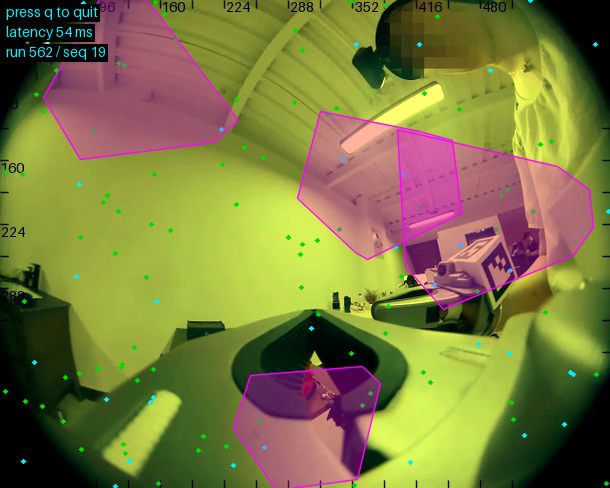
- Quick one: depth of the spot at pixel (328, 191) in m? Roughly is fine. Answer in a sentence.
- The scene depth at the spot at pixel (328, 191) is 2.3 metres.
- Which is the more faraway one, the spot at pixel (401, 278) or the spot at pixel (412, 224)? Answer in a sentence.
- In this photo, of the spot at pixel (401, 278) and the spot at pixel (412, 224), the more distant one is the spot at pixel (401, 278).
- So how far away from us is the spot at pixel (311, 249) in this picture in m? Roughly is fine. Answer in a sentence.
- The spot at pixel (311, 249) lies at roughly 1.7 metres from the camera.
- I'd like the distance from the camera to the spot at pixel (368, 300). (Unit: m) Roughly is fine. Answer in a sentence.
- The z-distance from the camera to the spot at pixel (368, 300) is 1.6 metres.
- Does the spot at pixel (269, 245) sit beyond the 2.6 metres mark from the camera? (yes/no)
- no
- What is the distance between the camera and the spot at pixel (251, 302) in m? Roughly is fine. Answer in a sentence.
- Judging by eye, the spot at pixel (251, 302) is 1.1 metres from the camera.
